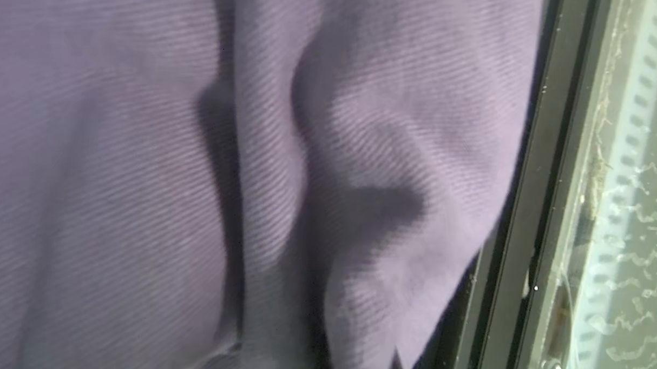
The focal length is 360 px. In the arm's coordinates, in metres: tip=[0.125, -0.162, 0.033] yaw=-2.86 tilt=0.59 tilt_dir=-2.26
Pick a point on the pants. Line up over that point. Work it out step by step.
Pants: at (64, 89)
Where the gripper would land: (316, 292)
Gap right in the image ≈ -0.056 m
Gap up in the image ≈ 0.062 m
Image right, in the arm's axes = (cos(yaw), sin(yaw)) = (cos(-2.86), sin(-2.86)) = (-0.961, -0.278)
Image up, in the arm's axes = (-sin(yaw), cos(yaw)) = (0.278, -0.961)
Move = gap right × image right + gap up × image up = -0.056 × (-0.961, -0.278) + 0.062 × (0.278, -0.961) = (0.071, -0.044) m
Target = tip + move = (0.125, -0.162) + (0.071, -0.044) = (0.196, -0.206) m
Length of the move = √(0.071² + (-0.044)²) = 0.084 m
Lined up already (within 0.02 m)? 0.084 ≥ 0.02, so no
